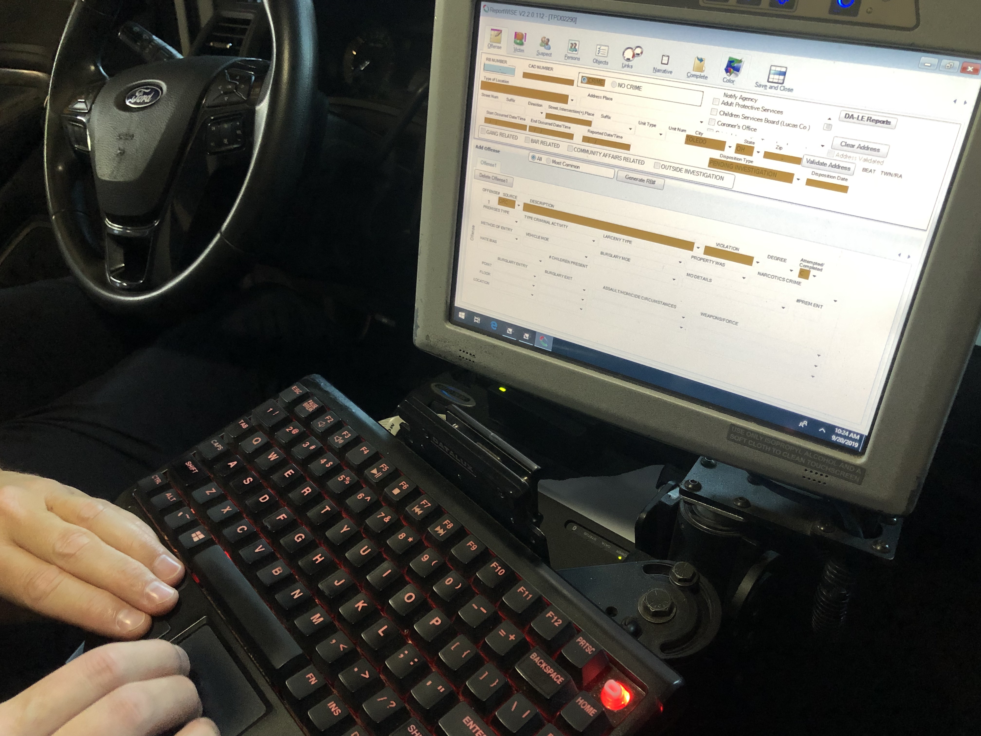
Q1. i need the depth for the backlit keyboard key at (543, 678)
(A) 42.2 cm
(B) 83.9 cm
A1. (A)

